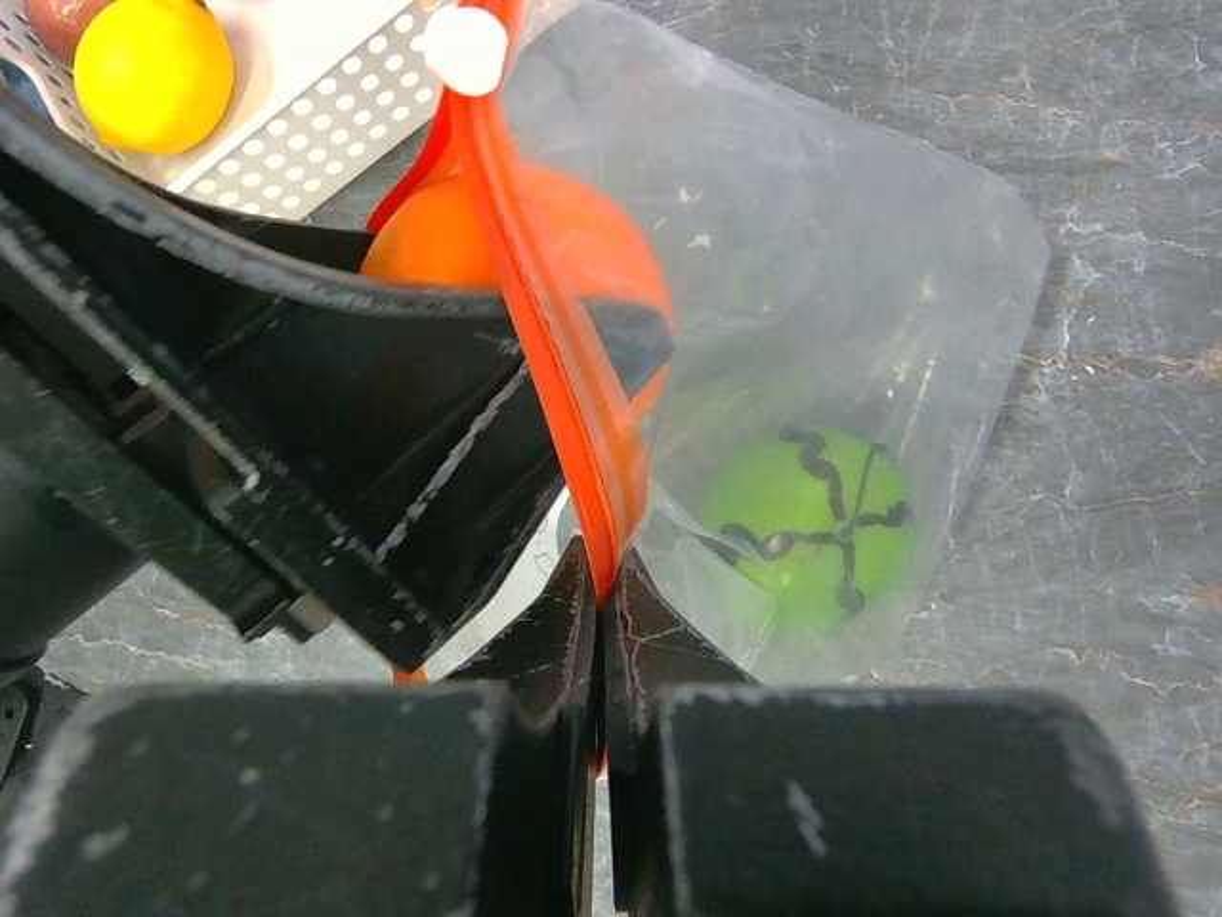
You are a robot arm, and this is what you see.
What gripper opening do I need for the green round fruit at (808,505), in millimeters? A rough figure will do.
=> 84 mm, roughly.
